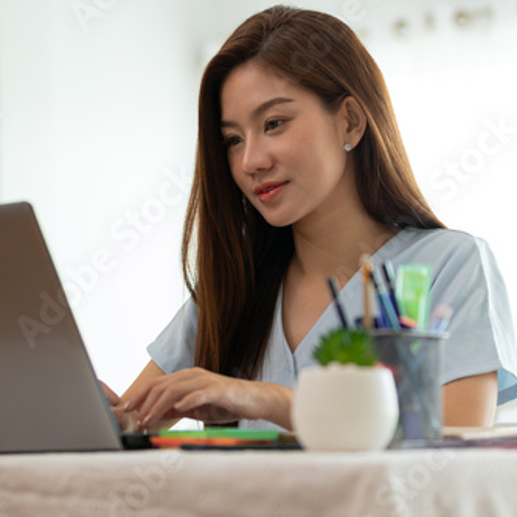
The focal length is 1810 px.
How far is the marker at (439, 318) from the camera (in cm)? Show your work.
Edge pixels: (445, 305), (435, 333)
Actual span across the view ≈ 2.6 cm
Span in the image = √((445 − 435)² + (333 − 305)²) = 30 px
Distance from the camera = focal length × actual span / span in the image = 1810 × 2.6 / 30 = 156.9 cm
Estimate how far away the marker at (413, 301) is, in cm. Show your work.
Edge pixels: (417, 263), (414, 328)
Actual span across the view ≈ 5.5 cm
Span in the image = √((417 − 414)² + (328 − 263)²) = 65 px
Distance from the camera = focal length × actual span / span in the image = 1810 × 5.5 / 65 = 153.2 cm
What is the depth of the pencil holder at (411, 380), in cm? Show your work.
Edge pixels: (406, 329), (425, 441)
Actual span across the view ≈ 9.3 cm
Span in the image = √((425 − 406)² + (441 − 329)²) = 114 px
Distance from the camera = focal length × actual span / span in the image = 1810 × 9.3 / 114 = 147.7 cm
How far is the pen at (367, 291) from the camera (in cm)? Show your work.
Edge pixels: (366, 254), (367, 329)
Actual span across the view ≈ 6.0 cm
Span in the image = √((367 − 366)² + (329 − 254)²) = 75 px
Distance from the camera = focal length × actual span / span in the image = 1810 × 6.0 / 75 = 144.8 cm
